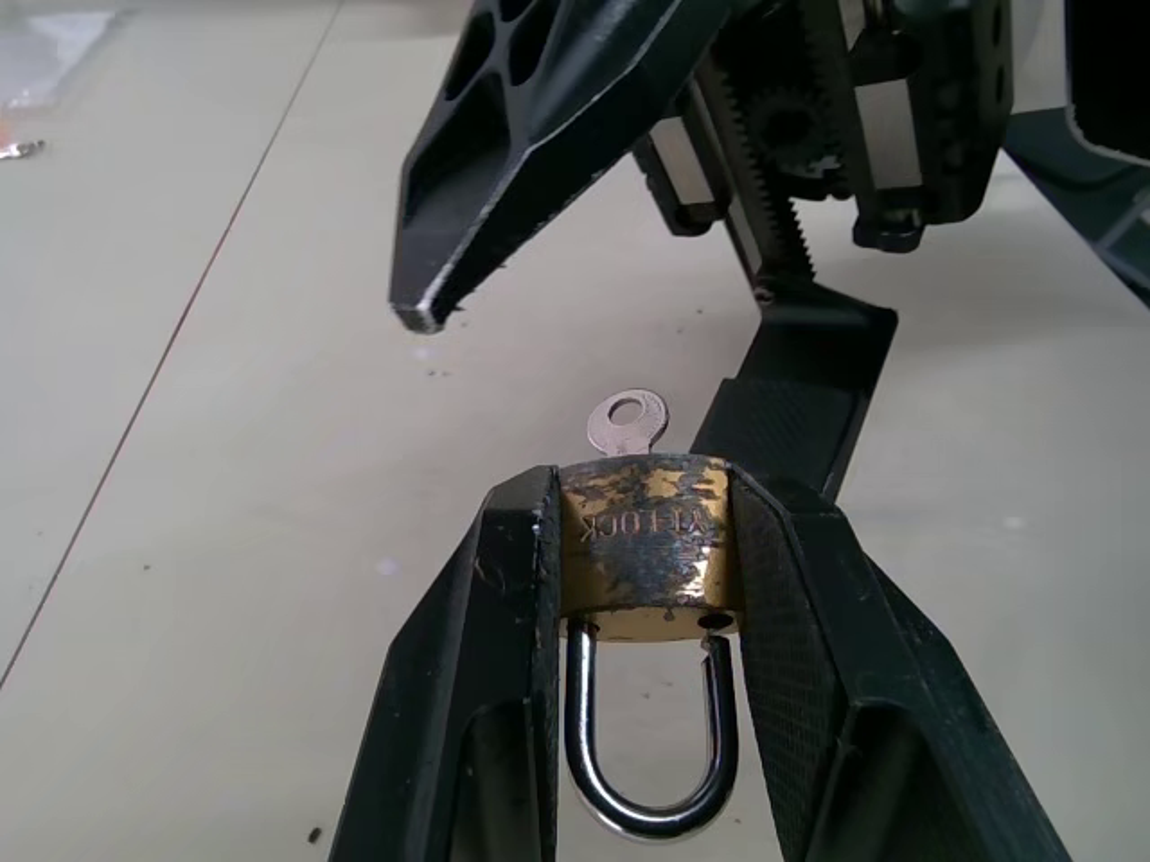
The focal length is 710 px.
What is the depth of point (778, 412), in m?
0.124
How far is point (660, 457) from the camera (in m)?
0.092
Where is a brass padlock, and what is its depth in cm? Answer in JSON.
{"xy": [649, 537], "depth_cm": 8.7}
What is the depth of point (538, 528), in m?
0.079
